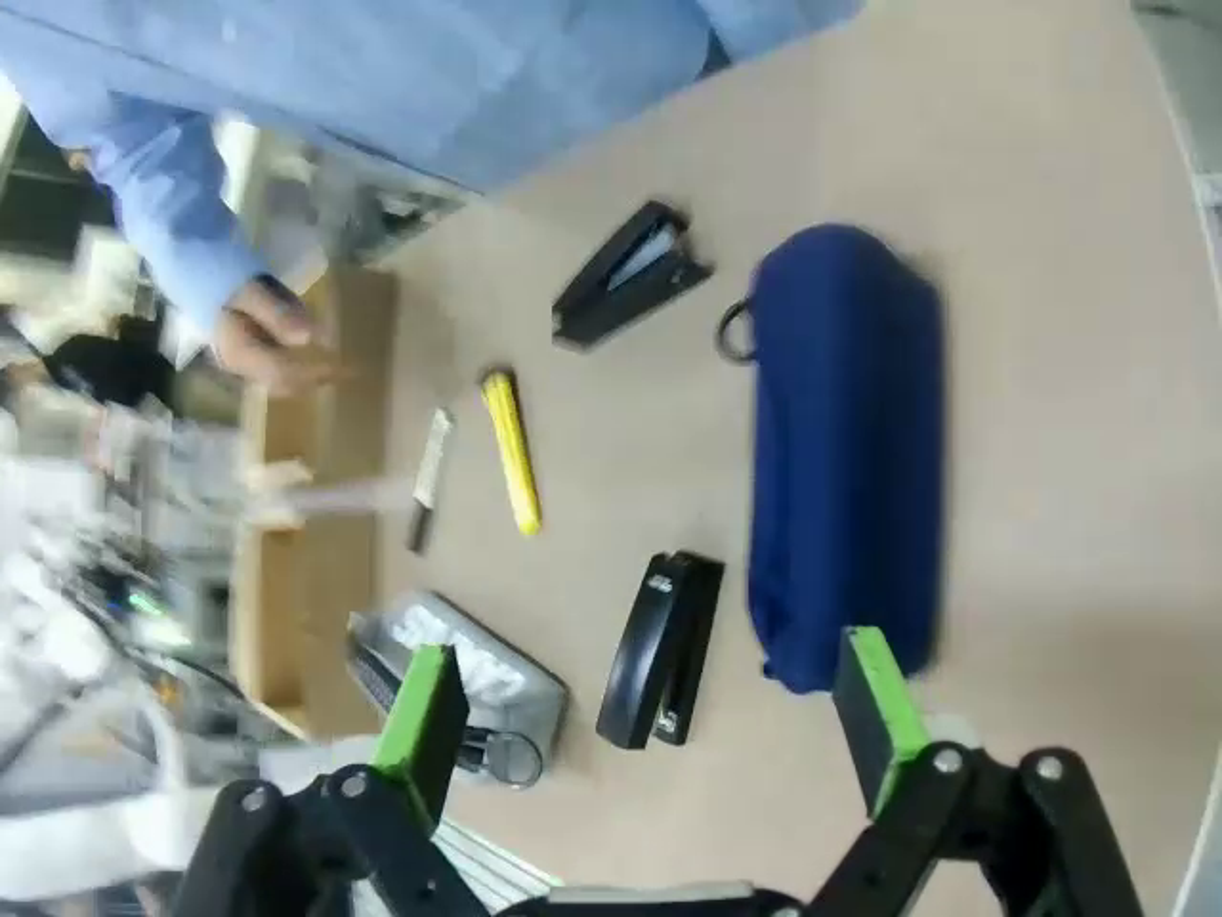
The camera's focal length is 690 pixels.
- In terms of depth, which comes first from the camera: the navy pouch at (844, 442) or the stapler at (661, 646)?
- the navy pouch
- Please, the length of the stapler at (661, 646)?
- 11.8 centimetres
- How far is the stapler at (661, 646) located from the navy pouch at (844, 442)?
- 16.7 centimetres
